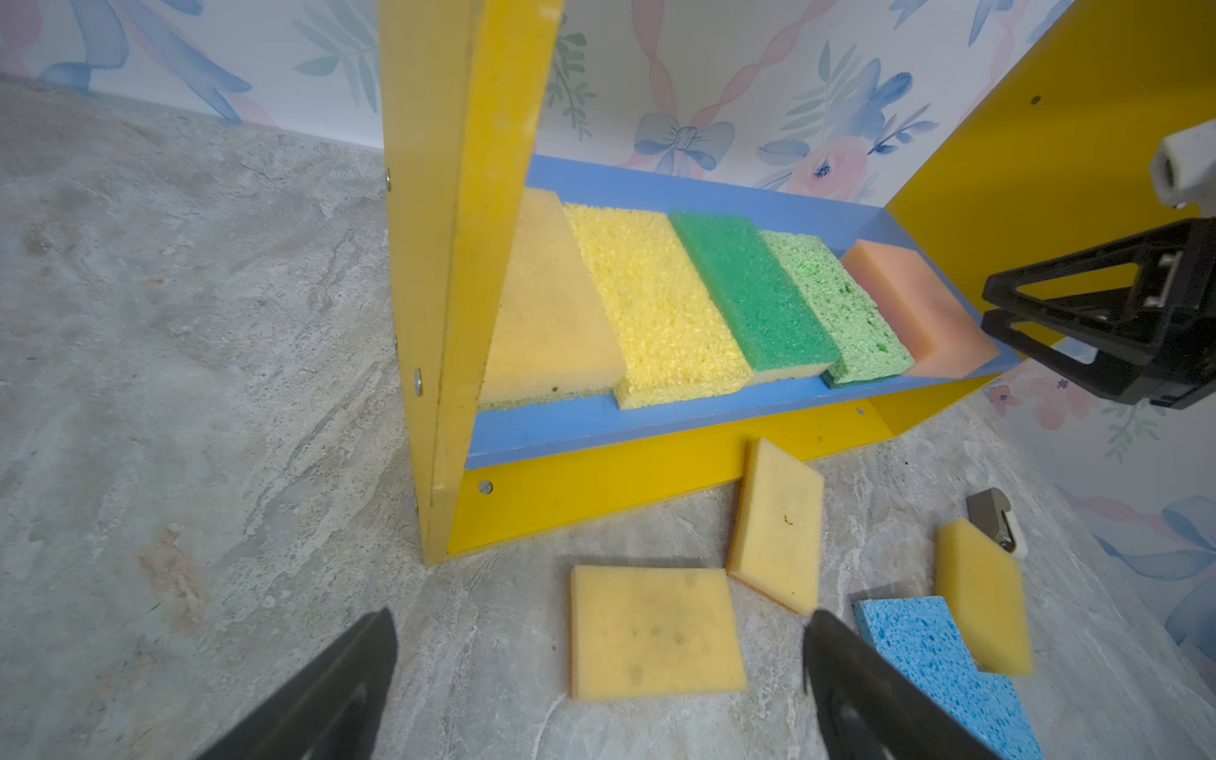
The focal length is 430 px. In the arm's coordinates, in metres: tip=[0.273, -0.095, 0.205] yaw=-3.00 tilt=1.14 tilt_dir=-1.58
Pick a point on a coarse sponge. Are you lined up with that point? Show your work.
Coarse sponge: pixel (783, 339)
Where the gripper would land if it went straight down: (483, 700)
Error right in the picture ≈ 0.122 m
Error up in the picture ≈ 0.147 m
Picture right, in the arm's axes = (cos(yaw), sin(yaw)) = (cos(-3.00), sin(-3.00)) = (-0.990, -0.141)
Picture up, in the arm's axes = (-sin(yaw), cos(yaw)) = (0.141, -0.990)
Move = error right · picture right + error up · picture up = 0.122 · (-0.990, -0.141) + 0.147 · (0.141, -0.990) = (-0.100, -0.163) m
New position = tip + move = (0.273, -0.095) + (-0.100, -0.163) = (0.173, -0.258) m
Length of the move = √((-0.100)² + (-0.163)²) = 0.191 m
Lined up (within 0.02 m)? 0.191 ≥ 0.02, so no
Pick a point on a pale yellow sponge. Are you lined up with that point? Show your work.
Pale yellow sponge: pixel (681, 352)
Where the gripper would land if it went straight down: (483, 700)
Error right in the picture ≈ 0.057 m
Error up in the picture ≈ 0.124 m
Picture right, in the arm's axes = (cos(yaw), sin(yaw)) = (cos(-3.00), sin(-3.00)) = (-0.990, -0.141)
Picture up, in the arm's axes = (-sin(yaw), cos(yaw)) = (0.141, -0.990)
Move = error right · picture right + error up · picture up = 0.057 · (-0.990, -0.141) + 0.124 · (0.141, -0.990) = (-0.039, -0.131) m
New position = tip + move = (0.273, -0.095) + (-0.039, -0.131) = (0.234, -0.226) m
Length of the move = √((-0.039)² + (-0.131)²) = 0.137 m
Lined up (within 0.02 m)? 0.137 ≥ 0.02, so no
